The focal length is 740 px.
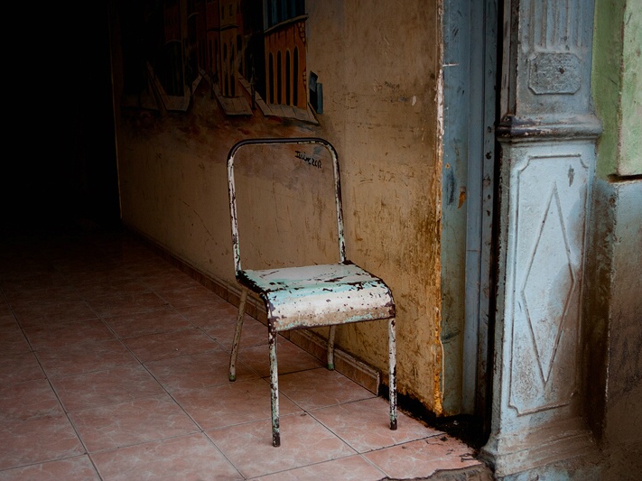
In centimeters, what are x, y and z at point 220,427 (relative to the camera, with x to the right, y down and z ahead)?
(-37, 70, 279)

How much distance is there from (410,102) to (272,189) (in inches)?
54.1

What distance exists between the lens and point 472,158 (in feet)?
8.49

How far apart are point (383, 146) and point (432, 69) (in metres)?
0.43

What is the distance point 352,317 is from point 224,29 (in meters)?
2.43

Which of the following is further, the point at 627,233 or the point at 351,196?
the point at 351,196

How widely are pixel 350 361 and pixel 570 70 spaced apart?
1568mm

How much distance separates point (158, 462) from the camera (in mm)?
2526

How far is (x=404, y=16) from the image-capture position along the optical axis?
2652 millimetres

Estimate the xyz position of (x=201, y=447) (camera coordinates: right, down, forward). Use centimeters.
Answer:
(-42, 73, 263)

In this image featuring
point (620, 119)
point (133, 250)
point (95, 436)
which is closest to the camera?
point (620, 119)

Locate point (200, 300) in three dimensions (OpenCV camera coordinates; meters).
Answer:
(-0.73, 0.37, 4.52)

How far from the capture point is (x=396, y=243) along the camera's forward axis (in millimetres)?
2866

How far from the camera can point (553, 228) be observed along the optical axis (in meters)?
2.40

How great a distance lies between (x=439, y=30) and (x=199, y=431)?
166 cm

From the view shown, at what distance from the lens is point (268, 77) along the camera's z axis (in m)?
3.85

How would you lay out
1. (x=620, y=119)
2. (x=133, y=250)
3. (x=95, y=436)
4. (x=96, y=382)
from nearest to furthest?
(x=620, y=119) < (x=95, y=436) < (x=96, y=382) < (x=133, y=250)

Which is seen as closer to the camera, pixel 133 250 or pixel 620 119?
pixel 620 119

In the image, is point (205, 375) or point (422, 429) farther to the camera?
point (205, 375)

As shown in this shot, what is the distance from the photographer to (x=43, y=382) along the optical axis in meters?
3.26

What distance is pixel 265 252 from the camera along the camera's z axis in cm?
404

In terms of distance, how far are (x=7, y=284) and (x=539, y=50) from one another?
390 cm

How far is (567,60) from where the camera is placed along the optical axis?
230 centimetres
